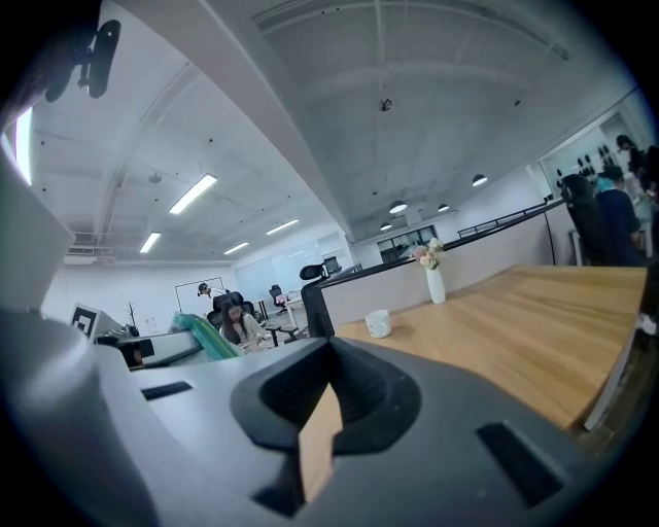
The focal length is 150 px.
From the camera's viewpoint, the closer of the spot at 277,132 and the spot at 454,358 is the spot at 454,358.
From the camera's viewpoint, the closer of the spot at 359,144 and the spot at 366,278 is the spot at 366,278.
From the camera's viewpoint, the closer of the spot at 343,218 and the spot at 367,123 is the spot at 367,123.
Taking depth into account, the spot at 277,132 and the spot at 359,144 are eight feet apart.
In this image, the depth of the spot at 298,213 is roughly seventeen feet.
